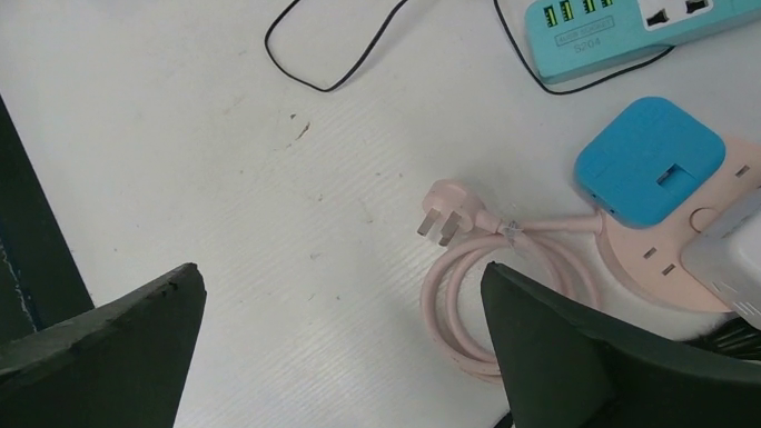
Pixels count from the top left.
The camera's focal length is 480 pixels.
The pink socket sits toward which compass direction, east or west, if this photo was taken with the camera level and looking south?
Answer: west
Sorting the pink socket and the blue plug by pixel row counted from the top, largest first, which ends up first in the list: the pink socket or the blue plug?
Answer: the pink socket
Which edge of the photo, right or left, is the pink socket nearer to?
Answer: right
